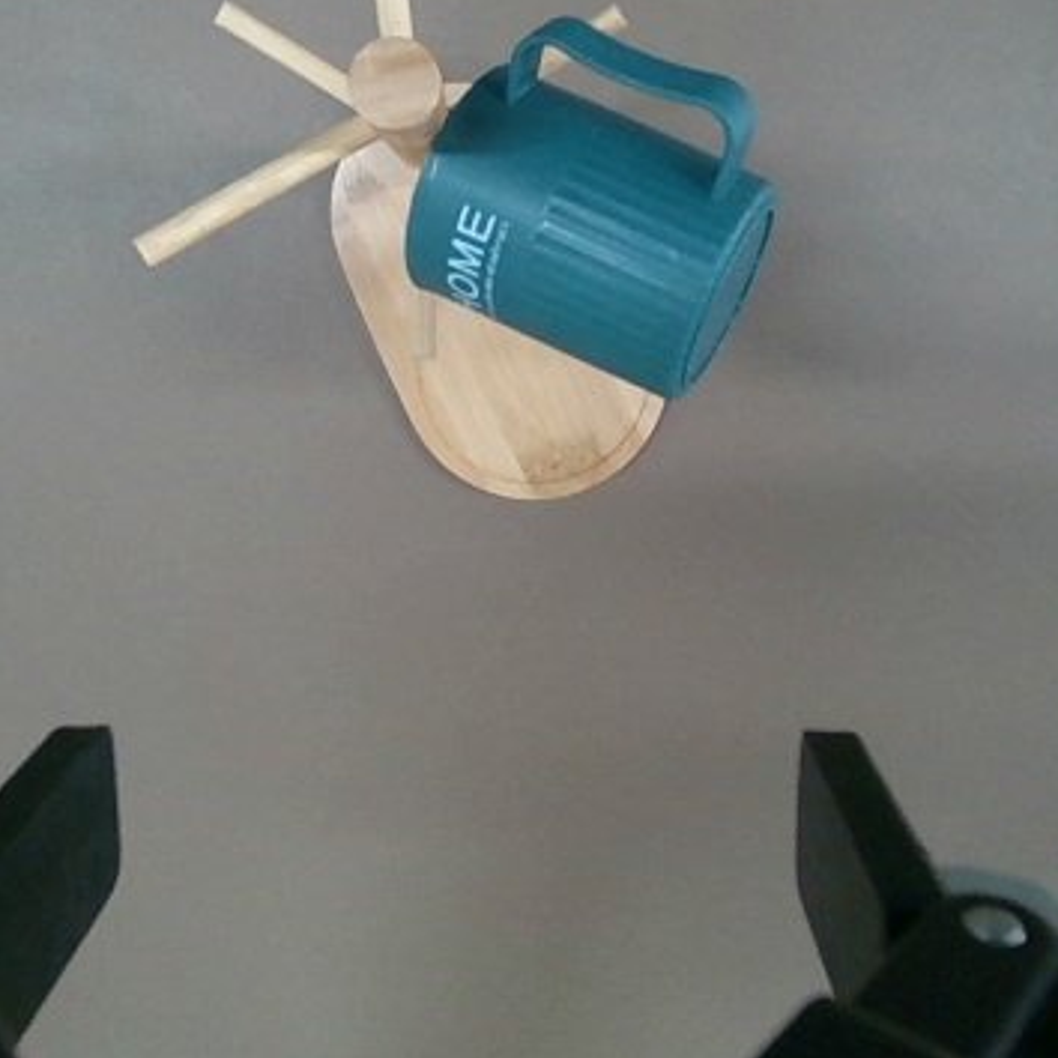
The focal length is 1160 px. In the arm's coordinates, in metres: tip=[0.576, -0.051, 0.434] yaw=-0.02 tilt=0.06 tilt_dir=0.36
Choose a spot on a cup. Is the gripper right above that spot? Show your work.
Cup: pixel (590, 249)
Spot straight below the gripper: (466, 428)
Error right in the picture ≈ 0.039 m
Error up in the picture ≈ 0.083 m
Picture right, in the arm's axes = (cos(yaw), sin(yaw)) = (cos(-0.02), sin(-0.02)) = (1.000, -0.020)
Picture up, in the arm's axes = (-sin(yaw), cos(yaw)) = (0.020, 1.000)
Move = error right · picture right + error up · picture up = 0.039 · (1.000, -0.020) + 0.083 · (0.020, 1.000) = (0.041, 0.082) m
New position = tip + move = (0.576, -0.051) + (0.041, 0.082) = (0.617, 0.031) m
Length of the move = √(0.041² + 0.082²) = 0.092 m
Lined up (within 0.02 m)? 0.092 ≥ 0.02, so no
